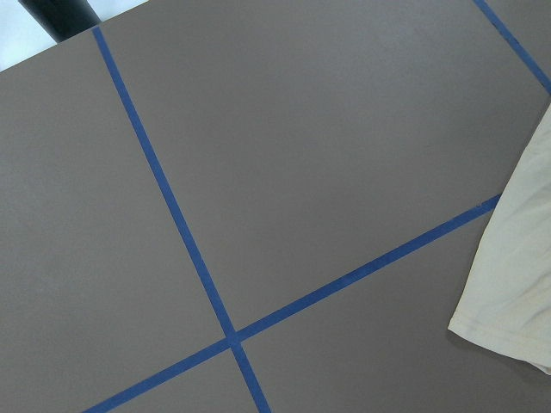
Operator: Please report the distance between the lens and pixel x=516, y=76.
Robot: About 0.417 m from the camera.
Operator: Which has more distance from the camera: pixel x=492, y=368 or pixel x=50, y=54?
Robot: Pixel x=50, y=54 is the more distant one.
Operator: What's the camera depth reading for pixel x=348, y=316?
Robot: Its depth is about 0.369 m.
Operator: Can you measure pixel x=50, y=54 to pixel x=13, y=216?
Robot: It's about 0.198 m.
Operator: How far is pixel x=438, y=54 from where the picture was taken?
Robot: About 0.431 m from the camera.
